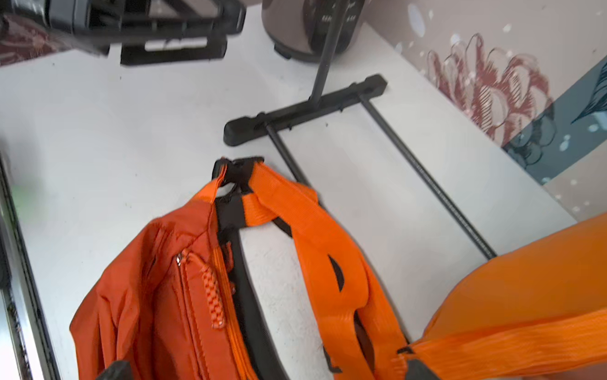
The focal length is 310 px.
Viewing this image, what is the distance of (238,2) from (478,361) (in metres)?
0.26

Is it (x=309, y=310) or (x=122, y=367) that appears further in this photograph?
(x=309, y=310)

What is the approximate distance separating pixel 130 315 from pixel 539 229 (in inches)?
22.56

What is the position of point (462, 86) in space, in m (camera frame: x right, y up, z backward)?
(0.301, 0.184, -0.644)

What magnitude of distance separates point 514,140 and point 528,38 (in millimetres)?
156

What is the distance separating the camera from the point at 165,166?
0.42m

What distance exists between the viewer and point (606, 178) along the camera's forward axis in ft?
1.75

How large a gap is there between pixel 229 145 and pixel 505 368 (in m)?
0.38

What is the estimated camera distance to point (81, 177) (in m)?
0.38

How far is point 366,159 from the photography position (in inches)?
20.06

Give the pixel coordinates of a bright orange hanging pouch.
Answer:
(573, 271)

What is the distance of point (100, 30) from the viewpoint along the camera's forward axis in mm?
133

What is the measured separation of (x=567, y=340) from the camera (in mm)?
190

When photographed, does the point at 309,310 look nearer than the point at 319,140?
Yes

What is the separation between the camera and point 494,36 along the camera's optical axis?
0.58 meters

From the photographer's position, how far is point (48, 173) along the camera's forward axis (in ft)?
1.22

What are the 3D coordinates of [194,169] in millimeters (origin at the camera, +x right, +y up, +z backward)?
(-157, 27, -425)

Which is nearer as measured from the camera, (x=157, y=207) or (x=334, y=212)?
(x=157, y=207)
